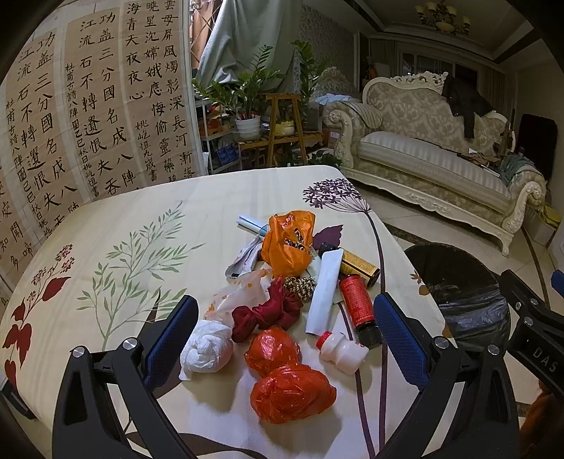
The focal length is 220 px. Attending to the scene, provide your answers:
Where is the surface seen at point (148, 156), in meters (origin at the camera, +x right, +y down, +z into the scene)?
(-0.634, -0.374, 0.816)

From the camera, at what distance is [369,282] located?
201mm

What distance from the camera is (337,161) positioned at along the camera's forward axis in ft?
4.970

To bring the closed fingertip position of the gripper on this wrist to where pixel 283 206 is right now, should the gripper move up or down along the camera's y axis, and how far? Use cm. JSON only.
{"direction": "up", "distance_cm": 8.3}

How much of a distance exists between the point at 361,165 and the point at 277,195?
139.1cm

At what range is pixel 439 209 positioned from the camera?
4.210 ft

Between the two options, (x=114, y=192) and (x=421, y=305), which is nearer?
(x=421, y=305)

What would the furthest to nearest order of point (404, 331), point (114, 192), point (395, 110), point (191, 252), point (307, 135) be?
point (395, 110) → point (307, 135) → point (114, 192) → point (191, 252) → point (404, 331)

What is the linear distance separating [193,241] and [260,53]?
4.375 ft

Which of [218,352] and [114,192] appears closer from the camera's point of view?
[218,352]

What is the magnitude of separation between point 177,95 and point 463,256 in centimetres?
122.8

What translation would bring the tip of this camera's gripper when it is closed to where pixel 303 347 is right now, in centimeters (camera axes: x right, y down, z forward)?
(1.7, 6.0, 3.7)

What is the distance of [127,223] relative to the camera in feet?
1.078

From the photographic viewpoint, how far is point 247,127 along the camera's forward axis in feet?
3.713

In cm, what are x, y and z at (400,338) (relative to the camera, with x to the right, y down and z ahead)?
(5.0, 4.3, 7.5)

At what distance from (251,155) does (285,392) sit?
1538 mm

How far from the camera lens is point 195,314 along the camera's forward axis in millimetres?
102

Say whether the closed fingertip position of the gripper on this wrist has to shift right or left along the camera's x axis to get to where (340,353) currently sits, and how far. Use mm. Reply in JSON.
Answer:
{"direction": "right", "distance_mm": 42}

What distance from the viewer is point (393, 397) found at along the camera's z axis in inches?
4.78

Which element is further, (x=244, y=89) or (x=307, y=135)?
(x=307, y=135)

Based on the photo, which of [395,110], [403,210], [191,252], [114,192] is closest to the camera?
[191,252]

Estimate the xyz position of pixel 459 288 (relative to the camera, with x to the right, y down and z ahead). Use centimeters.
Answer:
(38.9, 11.4, 35.4)

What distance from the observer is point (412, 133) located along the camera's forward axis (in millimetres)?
1581

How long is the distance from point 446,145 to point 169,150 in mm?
2130

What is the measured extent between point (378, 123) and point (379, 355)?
201.3 cm

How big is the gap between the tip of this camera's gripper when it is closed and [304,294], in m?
0.071

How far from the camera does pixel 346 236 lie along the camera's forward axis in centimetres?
27.9
